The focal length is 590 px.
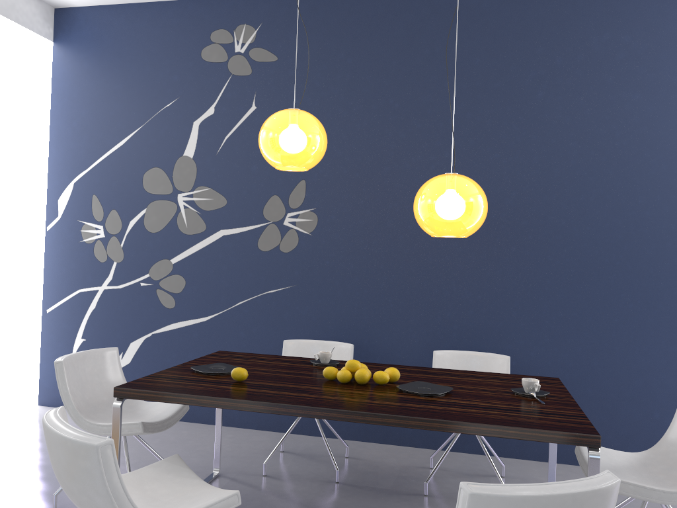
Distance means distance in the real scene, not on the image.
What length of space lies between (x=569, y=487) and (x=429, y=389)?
1220mm

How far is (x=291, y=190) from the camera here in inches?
183

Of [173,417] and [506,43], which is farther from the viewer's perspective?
[506,43]

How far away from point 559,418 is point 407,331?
2.06 m

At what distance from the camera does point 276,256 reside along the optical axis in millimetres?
4673

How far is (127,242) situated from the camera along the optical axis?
4975mm

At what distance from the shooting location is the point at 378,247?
4.49 metres

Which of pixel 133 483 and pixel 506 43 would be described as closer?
pixel 133 483

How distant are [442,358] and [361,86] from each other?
7.04ft

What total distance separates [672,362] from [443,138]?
7.31ft

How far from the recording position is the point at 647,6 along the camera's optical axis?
4.08m

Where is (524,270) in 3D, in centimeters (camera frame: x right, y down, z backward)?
(135, 12, -424)

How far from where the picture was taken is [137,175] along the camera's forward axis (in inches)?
195

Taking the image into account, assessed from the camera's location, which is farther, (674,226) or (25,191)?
(25,191)

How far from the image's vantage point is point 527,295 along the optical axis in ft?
13.9

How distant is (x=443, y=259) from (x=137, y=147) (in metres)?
2.72

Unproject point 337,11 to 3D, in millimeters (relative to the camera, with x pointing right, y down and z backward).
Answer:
(-8, -1895, -4585)

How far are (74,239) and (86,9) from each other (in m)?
2.00

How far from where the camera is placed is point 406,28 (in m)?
4.46

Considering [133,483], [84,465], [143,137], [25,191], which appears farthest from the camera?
[25,191]

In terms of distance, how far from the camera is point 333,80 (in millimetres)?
4584

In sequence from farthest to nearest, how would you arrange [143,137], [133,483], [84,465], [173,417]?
1. [143,137]
2. [173,417]
3. [133,483]
4. [84,465]

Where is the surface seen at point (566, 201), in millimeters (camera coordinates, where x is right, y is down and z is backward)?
(1629, -375, -4182)
